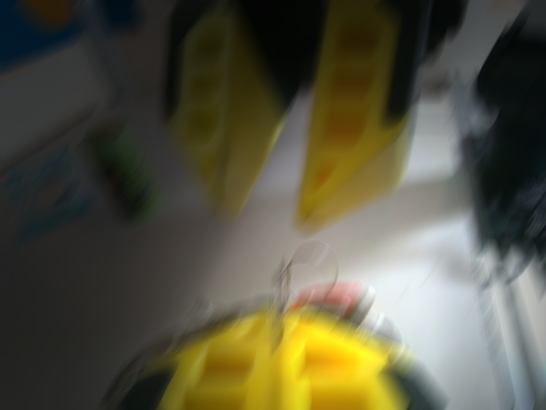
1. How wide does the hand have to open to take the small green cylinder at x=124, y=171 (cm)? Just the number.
4.9
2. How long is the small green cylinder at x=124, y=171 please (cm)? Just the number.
11.5
